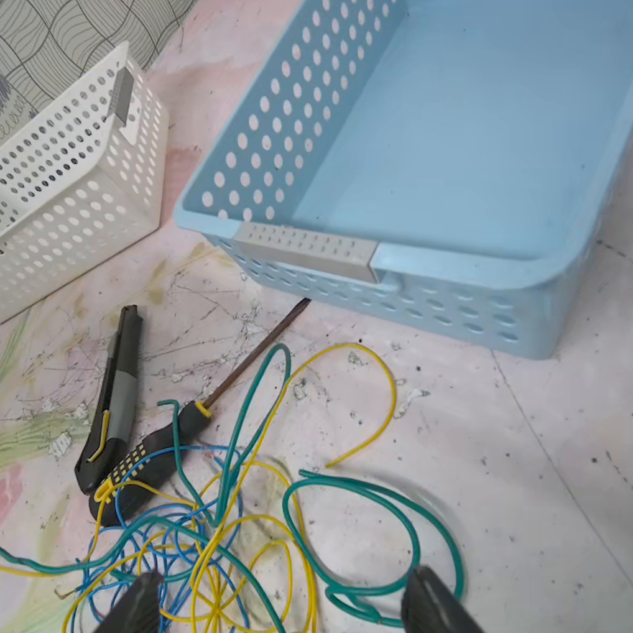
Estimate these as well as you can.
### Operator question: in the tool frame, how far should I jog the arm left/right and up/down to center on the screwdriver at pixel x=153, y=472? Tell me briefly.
Go 8.0cm to the left and 9.0cm down.

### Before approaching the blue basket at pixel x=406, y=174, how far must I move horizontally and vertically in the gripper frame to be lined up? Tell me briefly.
Move 8.3cm to the right and 6.4cm up.

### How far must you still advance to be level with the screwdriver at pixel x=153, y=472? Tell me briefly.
Still 13.9cm.

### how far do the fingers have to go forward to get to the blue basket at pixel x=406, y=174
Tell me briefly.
Still 23.9cm.

